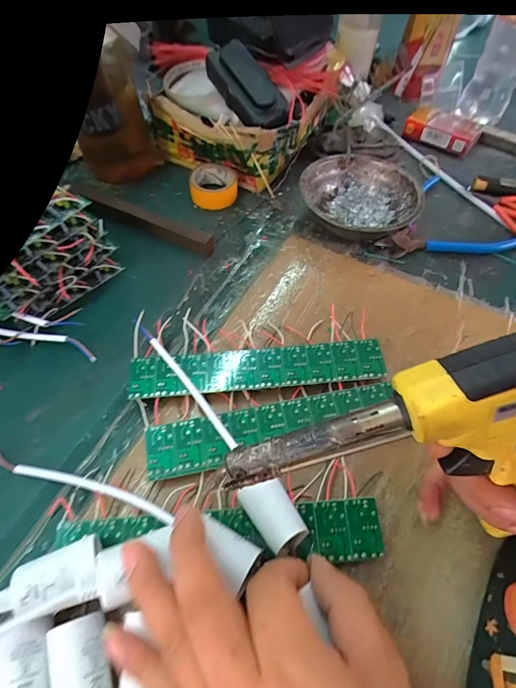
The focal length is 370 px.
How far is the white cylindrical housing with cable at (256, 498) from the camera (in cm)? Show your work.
Edges: (143, 329), (293, 552)
Real size: about 18.9 cm
Apparent size = sqrt((293 - 143)^2 + (552 - 329)^2) = 269 px
Distance = focal length * real size / apparent size = 370 * 18.9 / 269 = 26.0 cm
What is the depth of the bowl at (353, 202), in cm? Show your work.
Edges: (301, 197), (424, 197)
Real size: about 13.5 cm
Apparent size = 424 - 301 = 123 px
Distance = focal length * real size / apparent size = 370 * 13.5 / 123 = 40.6 cm
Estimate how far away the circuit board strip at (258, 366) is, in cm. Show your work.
Edges: (129, 379), (383, 359)
Real size: about 20.9 cm
Apparent size = sqrt((383 - 129)^2 + (379 - 359)^2) = 255 px
Distance = focal length * real size / apparent size = 370 * 20.9 / 255 = 30.3 cm
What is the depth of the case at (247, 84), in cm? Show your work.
Edges: (218, 48), (277, 128)
Real size: about 10.8 cm
Apparent size = sqrt((277 - 218)^2 + (128 - 48)^2) = 99 px
Distance = focal length * real size / apparent size = 370 * 10.8 / 99 = 40.4 cm
